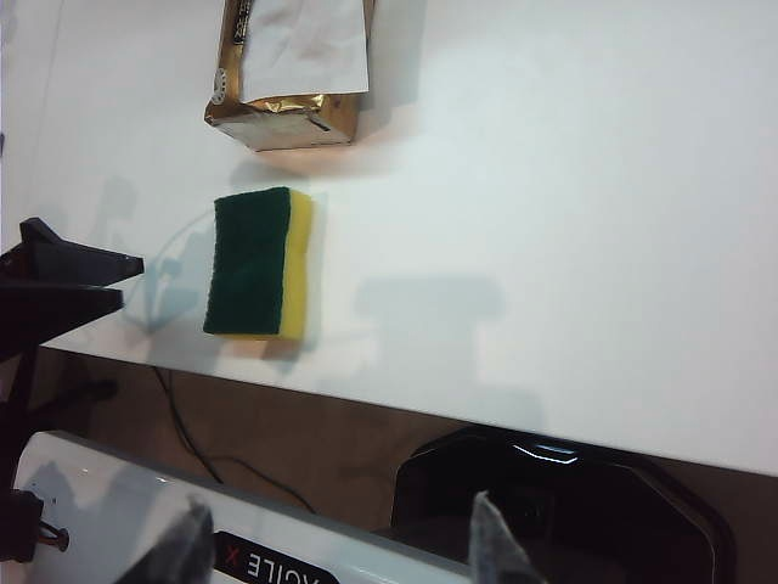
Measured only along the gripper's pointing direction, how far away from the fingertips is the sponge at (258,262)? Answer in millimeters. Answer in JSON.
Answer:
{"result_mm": 272}
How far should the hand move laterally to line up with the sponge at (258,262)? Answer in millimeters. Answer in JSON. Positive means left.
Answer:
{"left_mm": 92}
